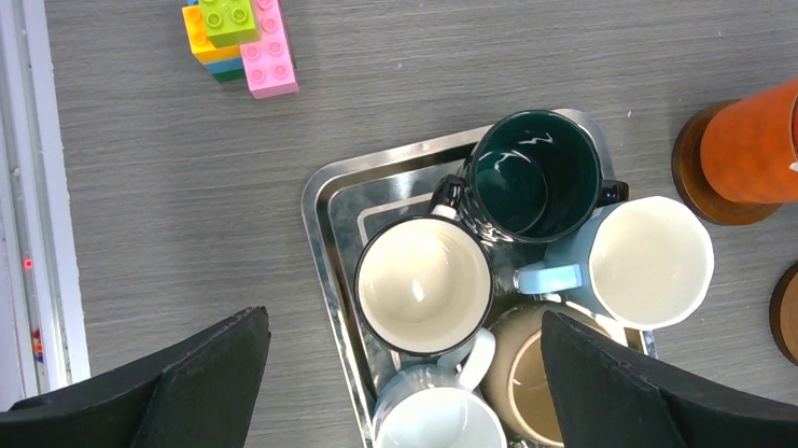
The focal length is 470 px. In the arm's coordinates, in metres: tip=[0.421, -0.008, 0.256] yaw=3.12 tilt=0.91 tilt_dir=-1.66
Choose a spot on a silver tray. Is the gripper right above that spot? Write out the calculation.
Silver tray: at (372, 189)
Where the gripper would land: (385, 297)
Offset right in the image ≈ -0.009 m
Offset up in the image ≈ 0.086 m
Image right, in the arm's axes = (cos(yaw), sin(yaw)) = (cos(3.12), sin(3.12)) = (-1.000, 0.022)
Image up, in the arm's axes = (-sin(yaw), cos(yaw)) = (-0.022, -1.000)
Move = offset right × image right + offset up × image up = -0.009 × (-1.000, 0.022) + 0.086 × (-0.022, -1.000) = (0.007, -0.086) m
Goal = tip + move = (0.421, -0.008) + (0.007, -0.086) = (0.428, -0.094) m
Length of the move = √(0.007² + (-0.086)²) = 0.086 m
Lined up (within 0.02 m)? 0.086 ≥ 0.02, so no
